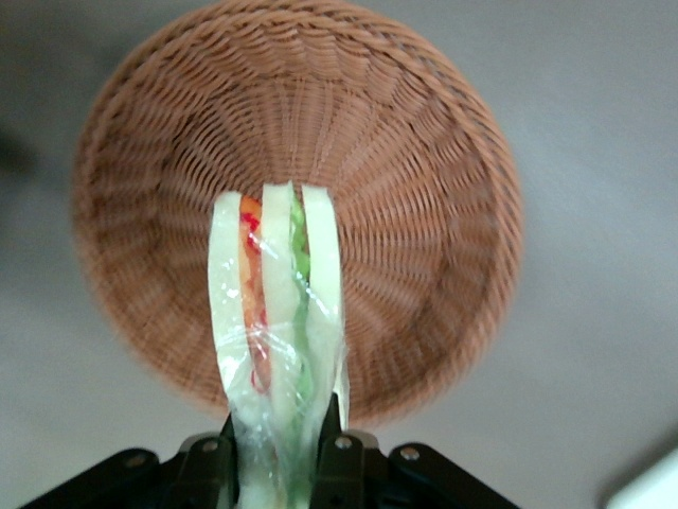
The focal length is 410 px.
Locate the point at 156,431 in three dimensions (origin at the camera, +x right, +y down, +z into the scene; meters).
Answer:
(-0.181, 0.167, 0.398)

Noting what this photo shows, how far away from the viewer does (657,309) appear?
31.6 centimetres

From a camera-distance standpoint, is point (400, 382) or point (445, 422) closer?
point (400, 382)

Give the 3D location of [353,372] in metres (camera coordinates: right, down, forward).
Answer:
(0.009, 0.089, 0.324)

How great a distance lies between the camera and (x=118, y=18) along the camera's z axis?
27.4 centimetres

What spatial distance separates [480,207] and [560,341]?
0.154 m

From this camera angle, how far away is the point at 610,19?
9.97 inches

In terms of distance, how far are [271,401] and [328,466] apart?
1.30 inches

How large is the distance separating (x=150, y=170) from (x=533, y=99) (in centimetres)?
26.6

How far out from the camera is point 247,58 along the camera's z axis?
0.814 ft

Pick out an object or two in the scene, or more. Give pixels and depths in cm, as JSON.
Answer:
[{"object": "sandwich", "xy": [278, 319], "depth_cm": 13.4}, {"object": "basket", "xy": [424, 211], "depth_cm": 28.8}]

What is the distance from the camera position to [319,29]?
22.1cm

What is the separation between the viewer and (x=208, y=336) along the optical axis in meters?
0.333

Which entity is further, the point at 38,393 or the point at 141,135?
the point at 38,393

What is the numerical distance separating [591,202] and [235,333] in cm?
27.3

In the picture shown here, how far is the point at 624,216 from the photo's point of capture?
293 mm

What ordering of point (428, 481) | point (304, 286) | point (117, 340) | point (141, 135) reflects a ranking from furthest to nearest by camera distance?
point (117, 340) → point (141, 135) → point (304, 286) → point (428, 481)

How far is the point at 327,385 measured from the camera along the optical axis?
0.136 meters
